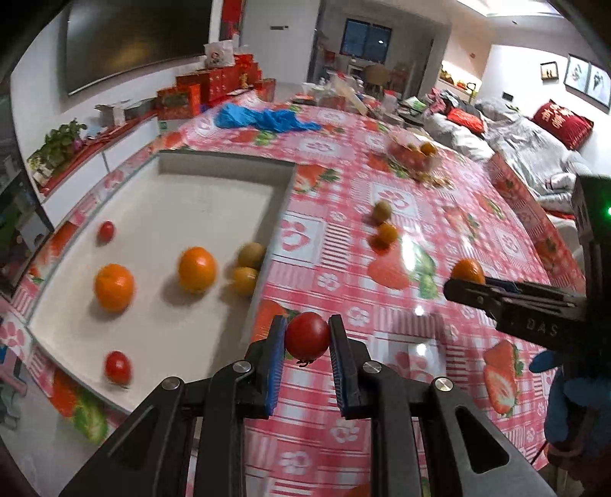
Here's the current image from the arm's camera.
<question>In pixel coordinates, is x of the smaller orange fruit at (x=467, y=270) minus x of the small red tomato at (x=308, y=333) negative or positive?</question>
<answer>positive</answer>
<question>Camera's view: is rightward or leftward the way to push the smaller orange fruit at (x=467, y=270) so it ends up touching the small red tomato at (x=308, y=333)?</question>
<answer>leftward</answer>
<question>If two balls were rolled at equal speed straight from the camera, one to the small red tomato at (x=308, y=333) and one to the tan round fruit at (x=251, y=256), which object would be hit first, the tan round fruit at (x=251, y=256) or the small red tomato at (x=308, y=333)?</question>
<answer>the small red tomato</answer>
